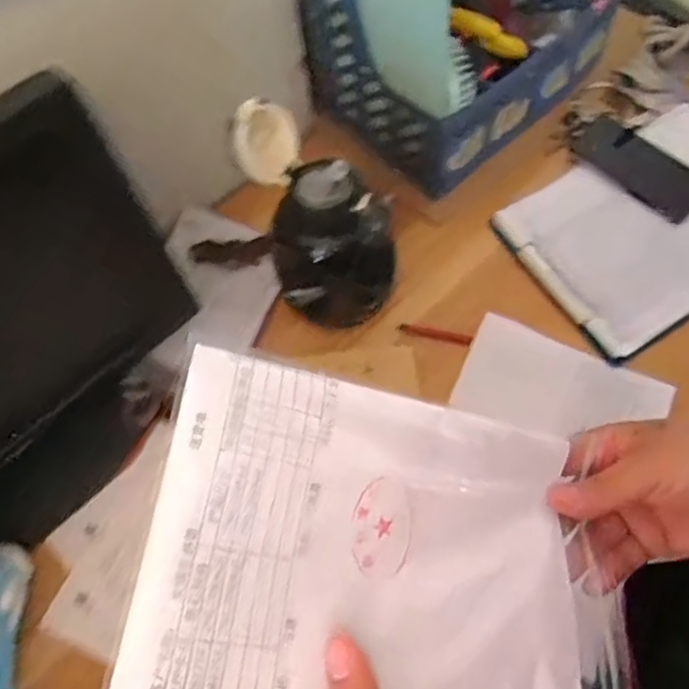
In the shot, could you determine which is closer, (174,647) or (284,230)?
(174,647)

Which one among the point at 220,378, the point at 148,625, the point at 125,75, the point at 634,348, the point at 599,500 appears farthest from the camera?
the point at 634,348

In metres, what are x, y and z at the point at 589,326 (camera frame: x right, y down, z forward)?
(0.266, -0.020, 0.681)

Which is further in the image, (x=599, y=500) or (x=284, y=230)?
(x=284, y=230)

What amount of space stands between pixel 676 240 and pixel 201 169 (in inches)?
21.37

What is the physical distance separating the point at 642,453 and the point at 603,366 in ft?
1.12

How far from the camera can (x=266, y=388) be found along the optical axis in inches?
11.42

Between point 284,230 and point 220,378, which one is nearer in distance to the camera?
point 220,378

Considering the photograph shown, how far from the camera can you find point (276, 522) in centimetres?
28.1

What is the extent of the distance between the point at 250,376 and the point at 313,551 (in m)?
0.08

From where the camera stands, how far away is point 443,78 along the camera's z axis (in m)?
0.62

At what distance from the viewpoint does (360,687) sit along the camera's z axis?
0.849ft

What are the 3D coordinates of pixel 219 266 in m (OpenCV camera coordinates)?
(-0.143, -0.090, 0.732)

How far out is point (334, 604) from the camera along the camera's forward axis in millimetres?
285

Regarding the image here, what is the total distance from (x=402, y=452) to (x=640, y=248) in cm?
54.5

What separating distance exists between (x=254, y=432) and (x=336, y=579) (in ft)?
0.25

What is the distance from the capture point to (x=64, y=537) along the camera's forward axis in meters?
0.62

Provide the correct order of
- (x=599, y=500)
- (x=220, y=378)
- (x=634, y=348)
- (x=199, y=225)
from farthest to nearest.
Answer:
1. (x=199, y=225)
2. (x=634, y=348)
3. (x=599, y=500)
4. (x=220, y=378)

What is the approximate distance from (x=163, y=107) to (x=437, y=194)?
32.7 centimetres

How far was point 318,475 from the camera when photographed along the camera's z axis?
292 mm

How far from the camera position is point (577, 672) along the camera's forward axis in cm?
31.0

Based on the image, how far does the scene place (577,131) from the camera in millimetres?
777

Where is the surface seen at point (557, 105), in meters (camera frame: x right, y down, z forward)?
(0.267, -0.299, 0.779)
